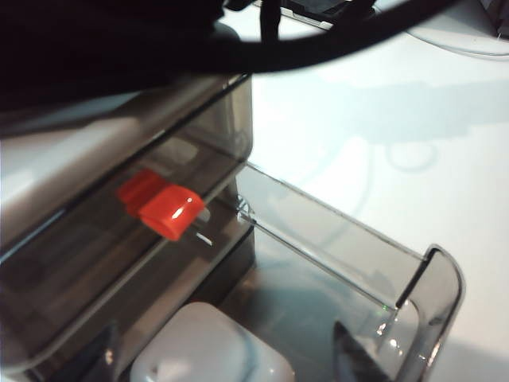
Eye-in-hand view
To be level with the earphone case seen at (210,354), the gripper must still advance 2.6 centimetres.
Compared with the fingertips, the earphone case seen at (210,354) sits off to the side by 1.0 centimetres to the left.
Seen from the wrist camera, the earphone case seen at (210,354) sits off the gripper axis vertically, at 4.1 centimetres down.
